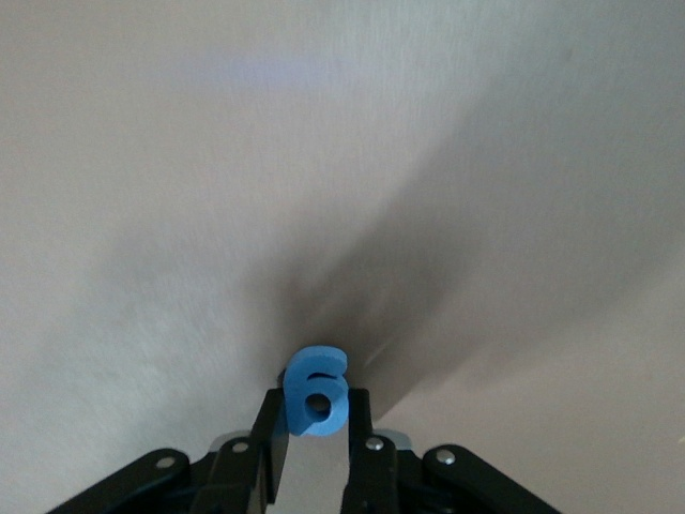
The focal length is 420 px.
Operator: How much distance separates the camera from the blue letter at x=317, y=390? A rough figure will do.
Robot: The camera is 15 centimetres from the blue letter at x=317, y=390.
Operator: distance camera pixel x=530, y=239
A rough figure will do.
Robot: I'd say 15 centimetres.
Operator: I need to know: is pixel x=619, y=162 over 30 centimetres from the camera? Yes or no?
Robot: No.
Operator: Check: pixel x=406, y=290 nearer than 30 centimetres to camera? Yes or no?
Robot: Yes.
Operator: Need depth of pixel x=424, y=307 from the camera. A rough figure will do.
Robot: That's 15 centimetres.
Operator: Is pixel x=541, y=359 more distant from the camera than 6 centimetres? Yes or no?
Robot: Yes.
